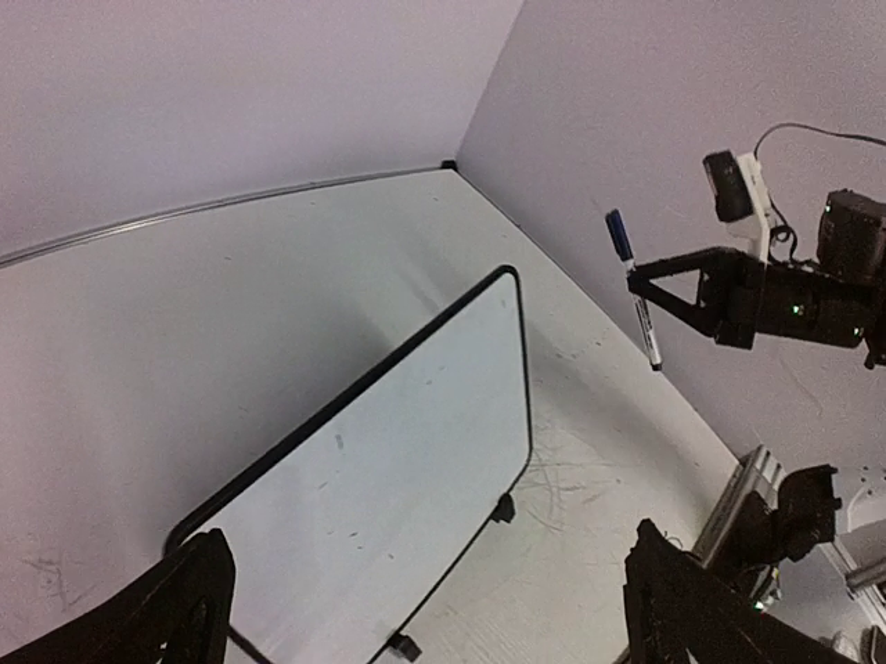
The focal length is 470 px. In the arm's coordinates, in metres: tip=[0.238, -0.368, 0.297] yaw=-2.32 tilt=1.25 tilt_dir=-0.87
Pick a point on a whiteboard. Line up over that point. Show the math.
Whiteboard: pixel (342, 526)
Going straight down, the gripper lands at: (313, 638)
Error right in the picture ≈ 0.004 m
Error up in the picture ≈ 0.060 m
Picture right, in the arm's axes = (cos(yaw), sin(yaw)) = (cos(-2.32), sin(-2.32)) = (-0.681, -0.732)
Picture up, in the arm's axes = (-sin(yaw), cos(yaw)) = (0.732, -0.681)
Move = error right × picture right + error up × picture up = 0.004 × (-0.681, -0.732) + 0.060 × (0.732, -0.681) = (0.041, -0.044) m
Target = tip + move = (0.238, -0.368) + (0.041, -0.044) = (0.279, -0.412) m
Distance to move = √(0.041² + (-0.044)²) = 0.060 m
Lined up already (within 0.02 m)? 0.060 ≥ 0.02, so no
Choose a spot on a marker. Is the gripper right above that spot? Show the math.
Marker: pixel (638, 300)
Going straight down, the gripper lands at: (313, 638)
Error right in the picture ≈ 0.213 m
Error up in the picture ≈ 0.247 m
Picture right, in the arm's axes = (cos(yaw), sin(yaw)) = (cos(-2.32), sin(-2.32)) = (-0.681, -0.732)
Picture up, in the arm's axes = (-sin(yaw), cos(yaw)) = (0.732, -0.681)
Move = error right × picture right + error up × picture up = 0.213 × (-0.681, -0.732) + 0.247 × (0.732, -0.681) = (0.036, -0.324) m
Target = tip + move = (0.238, -0.368) + (0.036, -0.324) = (0.274, -0.692) m
Distance to move = √(0.036² + (-0.324)²) = 0.326 m
Lined up (within 0.02 m)? 0.326 ≥ 0.02, so no
